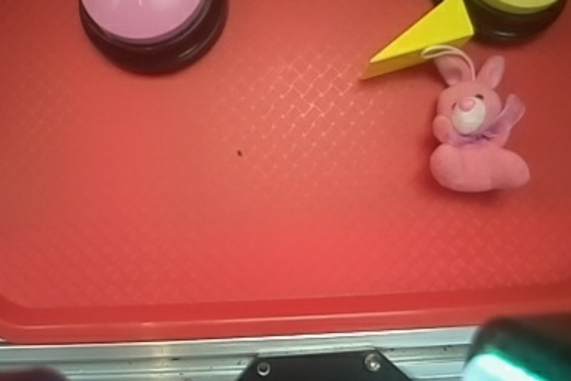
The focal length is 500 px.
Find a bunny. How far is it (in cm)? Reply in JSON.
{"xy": [473, 162], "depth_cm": 26.8}
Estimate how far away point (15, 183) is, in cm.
29.5
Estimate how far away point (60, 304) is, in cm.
29.2
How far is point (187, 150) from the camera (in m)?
0.296
